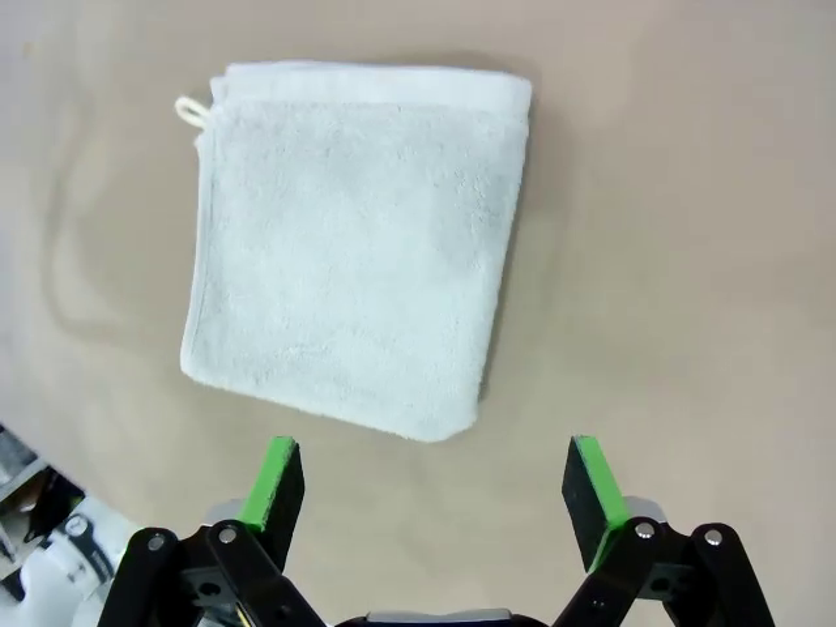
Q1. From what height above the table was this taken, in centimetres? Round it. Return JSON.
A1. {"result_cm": 23}

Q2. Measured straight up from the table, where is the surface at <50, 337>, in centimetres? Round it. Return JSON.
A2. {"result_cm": 0}

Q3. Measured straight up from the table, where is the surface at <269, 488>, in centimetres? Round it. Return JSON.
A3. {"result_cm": 16}

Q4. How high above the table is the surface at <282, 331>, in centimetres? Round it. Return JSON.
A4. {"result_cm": 2}

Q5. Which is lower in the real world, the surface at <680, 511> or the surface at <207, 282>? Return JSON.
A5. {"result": "surface at <680, 511>"}

